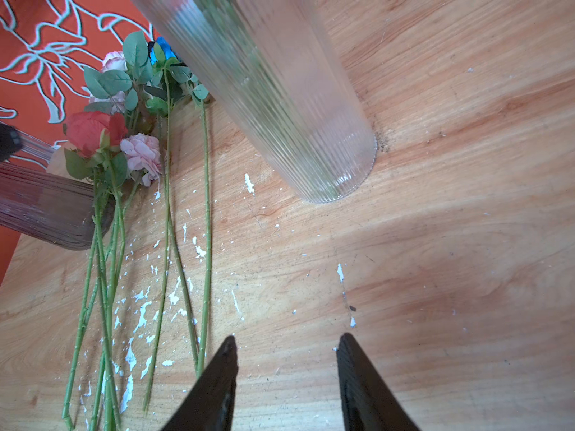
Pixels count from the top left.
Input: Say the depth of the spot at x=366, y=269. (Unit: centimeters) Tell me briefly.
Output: The distance between the lens and the spot at x=366, y=269 is 18.0 centimeters.
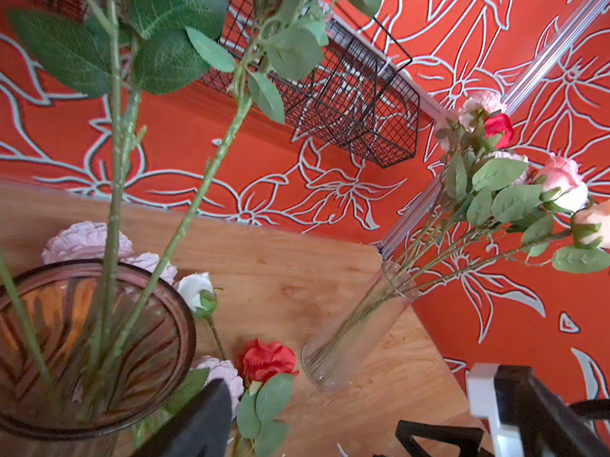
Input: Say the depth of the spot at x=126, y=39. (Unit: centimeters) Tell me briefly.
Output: The distance between the lens and the spot at x=126, y=39 is 20.0 centimeters.
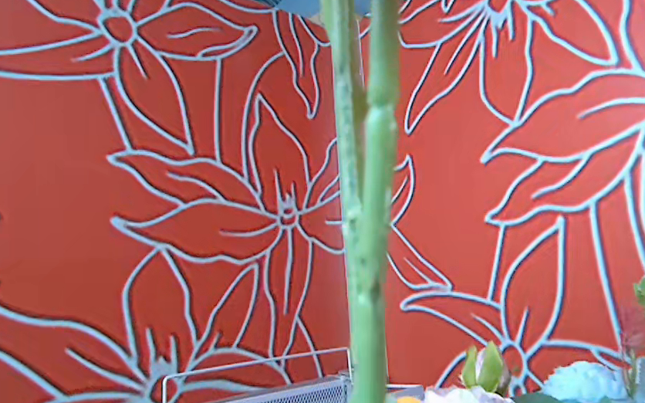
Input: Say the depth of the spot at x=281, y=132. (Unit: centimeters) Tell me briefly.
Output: The distance between the lens and the spot at x=281, y=132 is 74.0 centimeters.
